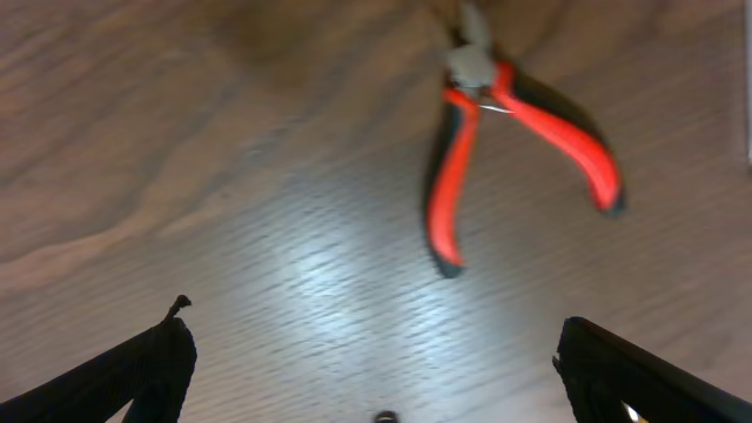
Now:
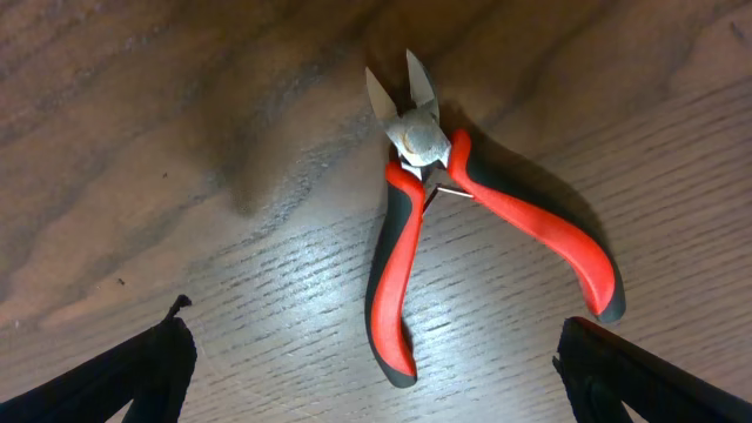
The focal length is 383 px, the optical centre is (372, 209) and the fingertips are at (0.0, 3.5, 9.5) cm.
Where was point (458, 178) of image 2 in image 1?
[504, 96]
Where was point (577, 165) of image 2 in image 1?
[587, 91]
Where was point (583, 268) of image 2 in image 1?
[593, 168]
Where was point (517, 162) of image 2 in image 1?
[544, 89]
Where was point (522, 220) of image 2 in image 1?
[551, 131]
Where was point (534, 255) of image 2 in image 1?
[555, 167]
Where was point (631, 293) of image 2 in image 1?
[631, 198]
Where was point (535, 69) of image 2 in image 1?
[555, 15]
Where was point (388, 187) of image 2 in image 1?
[445, 107]
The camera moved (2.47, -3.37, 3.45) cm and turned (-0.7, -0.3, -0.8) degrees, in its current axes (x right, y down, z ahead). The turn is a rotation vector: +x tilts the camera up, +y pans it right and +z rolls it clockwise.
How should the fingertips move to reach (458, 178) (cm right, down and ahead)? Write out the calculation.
In image 1: (504, 96)
Lens distortion: small
Without the rotation = (504, 96) rotated by (0.7, 0.3, 0.8) degrees = (508, 93)
Shift in y = 93 - 178 = -85 px
Pixels from centre = 93 - 209 = -116 px
Depth = (focal length * move down - pixels from centre * move ahead) / shift = (383 * (-3.37) - (-116) * 3.45) / (-85) = (-1290.71 - (-400.2)) / (-85) = -890.51 / (-85) = 10.5 cm
Right of the camera = (x - centre x) * depth / focal length = (458 - 372) * 10.5 / 383 = 2.4 cm
Down from the camera = (y - centre y) * depth / focal length = (178 - 209) * 10.5 / 383 = -0.8 cm
From the fingertips = (right, down, depth) - fingertips = (2.4, -0.8, 10.5) - (0.0, 3.5, 9.5) = (2.4, -4.3, 1.0) cm
Is that point where the fingertips would close? no
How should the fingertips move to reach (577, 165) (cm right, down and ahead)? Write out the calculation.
In image 1: (587, 91)
Lens distortion: small
Without the rotation = (587, 91) rotated by (0.7, 0.3, 0.8) degrees = (592, 89)
Shift in y = 89 - 165 = -76 px
Pixels from centre = 89 - 209 = -120 px
Depth = (focal length * move down - pixels from centre * move ahead) / shift = (383 * (-3.37) - (-120) * 3.45) / (-76) = (-1290.71 - (-414)) / (-76) = -876.71 / (-76) = 11.5 cm
Right of the camera = (x - centre x) * depth / focal length = (577 - 372) * 11.5 / 383 = 6.2 cm
Down from the camera = (y - centre y) * depth / focal length = (165 - 209) * 11.5 / 383 = -1.3 cm
From the fingertips = (right, down, depth) - fingertips = (6.2, -1.3, 11.5) - (0.0, 3.5, 9.5) = (6.2, -4.8, 2.0) cm
Is that point where the fingertips would close? no
